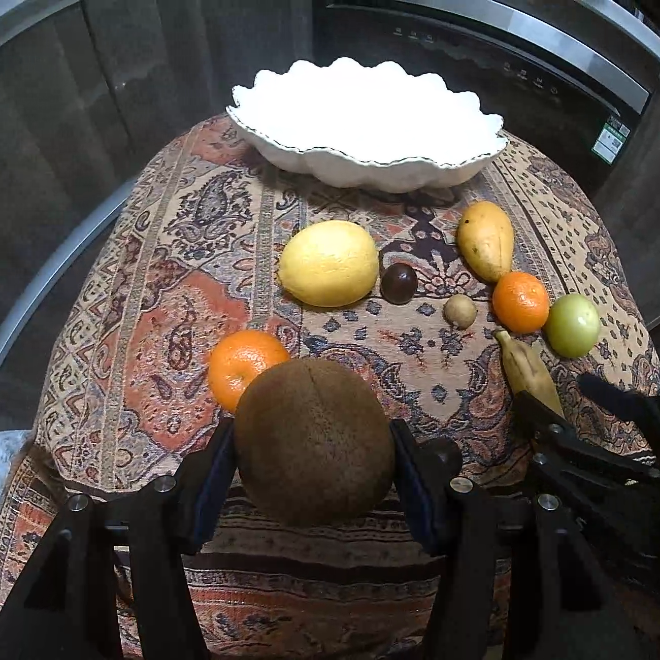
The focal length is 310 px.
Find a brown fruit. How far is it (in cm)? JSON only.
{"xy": [314, 440], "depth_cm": 8.8}
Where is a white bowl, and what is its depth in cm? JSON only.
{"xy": [365, 136], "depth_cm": 29.6}
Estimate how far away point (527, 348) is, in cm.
17.5
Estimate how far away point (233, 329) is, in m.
0.203
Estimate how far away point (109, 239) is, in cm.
25.6
